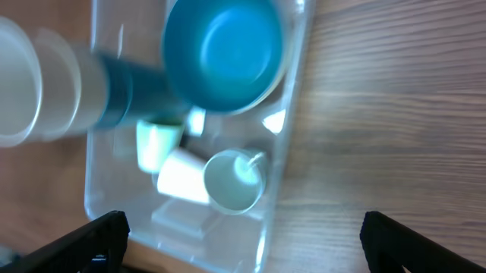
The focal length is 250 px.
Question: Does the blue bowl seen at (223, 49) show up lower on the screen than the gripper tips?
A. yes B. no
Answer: B

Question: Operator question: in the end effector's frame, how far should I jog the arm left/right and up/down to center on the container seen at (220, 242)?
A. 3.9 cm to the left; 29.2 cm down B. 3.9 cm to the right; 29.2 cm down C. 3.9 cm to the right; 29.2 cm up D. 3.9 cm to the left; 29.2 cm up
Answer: A

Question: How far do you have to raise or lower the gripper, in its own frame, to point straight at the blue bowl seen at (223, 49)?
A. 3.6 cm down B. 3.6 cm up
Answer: B

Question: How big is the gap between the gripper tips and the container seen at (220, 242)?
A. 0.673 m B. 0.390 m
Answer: B

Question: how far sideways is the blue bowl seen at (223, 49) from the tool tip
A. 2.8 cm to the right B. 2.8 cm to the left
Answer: B

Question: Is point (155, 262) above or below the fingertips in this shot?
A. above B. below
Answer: B

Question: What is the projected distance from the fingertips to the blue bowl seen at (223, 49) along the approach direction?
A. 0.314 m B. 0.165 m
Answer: A

